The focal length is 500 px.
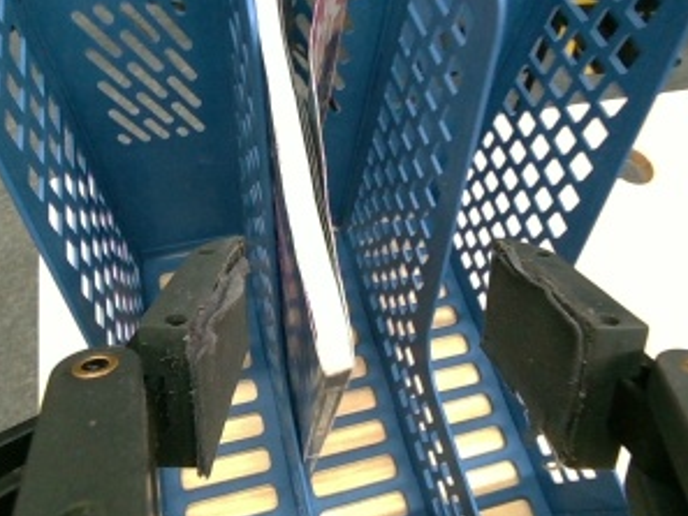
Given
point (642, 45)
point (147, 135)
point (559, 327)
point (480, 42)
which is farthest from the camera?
point (147, 135)

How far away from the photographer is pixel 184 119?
28.1 cm

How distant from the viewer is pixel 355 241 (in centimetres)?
39.2

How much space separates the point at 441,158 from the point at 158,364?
196 millimetres

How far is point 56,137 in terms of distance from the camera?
21.5cm

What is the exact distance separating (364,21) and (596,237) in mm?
318

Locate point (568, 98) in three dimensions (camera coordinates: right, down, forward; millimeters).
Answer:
(116, -83, 263)

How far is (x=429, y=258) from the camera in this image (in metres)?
0.263

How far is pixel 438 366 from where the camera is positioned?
1.265ft

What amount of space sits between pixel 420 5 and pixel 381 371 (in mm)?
250

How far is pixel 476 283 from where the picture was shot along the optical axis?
1.294 feet

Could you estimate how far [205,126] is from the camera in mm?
290

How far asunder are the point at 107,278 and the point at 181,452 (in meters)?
0.215

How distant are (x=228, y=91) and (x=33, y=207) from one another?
5.22 inches

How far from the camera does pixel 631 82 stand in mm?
224

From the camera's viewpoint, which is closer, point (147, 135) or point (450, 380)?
point (147, 135)

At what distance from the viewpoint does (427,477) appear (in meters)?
0.327

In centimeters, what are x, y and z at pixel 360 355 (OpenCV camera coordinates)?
(1.2, 7.3, 38.0)

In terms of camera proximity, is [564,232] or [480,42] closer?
[480,42]

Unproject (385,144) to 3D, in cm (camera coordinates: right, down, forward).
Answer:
(2.4, -6.6, 29.4)

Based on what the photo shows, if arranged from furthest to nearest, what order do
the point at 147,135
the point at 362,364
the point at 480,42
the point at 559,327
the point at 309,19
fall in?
the point at 362,364
the point at 147,135
the point at 309,19
the point at 480,42
the point at 559,327
